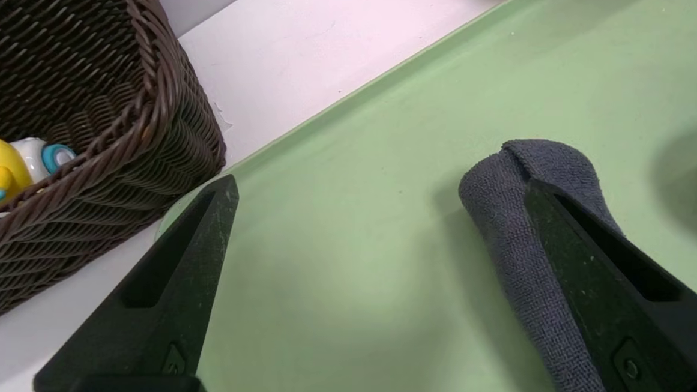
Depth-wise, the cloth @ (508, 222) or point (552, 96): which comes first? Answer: The cloth @ (508, 222)
